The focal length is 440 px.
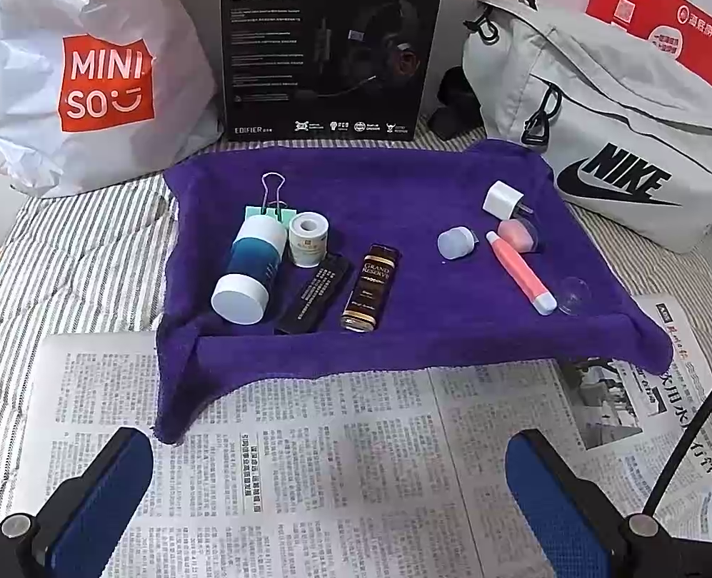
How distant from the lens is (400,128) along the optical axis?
1.540ft

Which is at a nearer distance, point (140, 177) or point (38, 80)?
point (38, 80)

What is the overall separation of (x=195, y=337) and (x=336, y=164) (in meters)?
0.219

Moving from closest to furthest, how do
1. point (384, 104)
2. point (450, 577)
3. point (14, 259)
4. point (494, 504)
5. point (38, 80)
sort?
point (450, 577) → point (494, 504) → point (38, 80) → point (14, 259) → point (384, 104)

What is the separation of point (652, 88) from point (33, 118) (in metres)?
0.626

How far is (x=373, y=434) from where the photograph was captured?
25.2cm

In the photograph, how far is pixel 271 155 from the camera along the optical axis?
1.225 ft

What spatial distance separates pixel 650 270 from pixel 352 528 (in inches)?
15.37

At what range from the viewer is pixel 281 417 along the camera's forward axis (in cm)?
25.3

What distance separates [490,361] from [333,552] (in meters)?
0.160

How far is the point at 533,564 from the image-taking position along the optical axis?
19.8 cm

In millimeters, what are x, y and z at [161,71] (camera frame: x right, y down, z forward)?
(-155, -179, 299)

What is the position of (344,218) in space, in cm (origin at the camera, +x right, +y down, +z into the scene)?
(-0.9, -6.0, 37.1)

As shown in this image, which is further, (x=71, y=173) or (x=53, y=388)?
(x=71, y=173)

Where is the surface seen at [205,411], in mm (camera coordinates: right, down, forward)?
(-91, 74, 248)

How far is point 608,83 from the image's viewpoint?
0.365m

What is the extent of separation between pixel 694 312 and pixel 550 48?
0.987 ft

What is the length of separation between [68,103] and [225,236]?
188 millimetres

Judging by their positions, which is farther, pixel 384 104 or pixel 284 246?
pixel 384 104

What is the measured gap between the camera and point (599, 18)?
0.425m

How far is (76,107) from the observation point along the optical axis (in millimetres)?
292

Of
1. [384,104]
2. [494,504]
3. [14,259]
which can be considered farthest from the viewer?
[384,104]

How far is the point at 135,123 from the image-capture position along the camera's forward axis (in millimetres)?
327
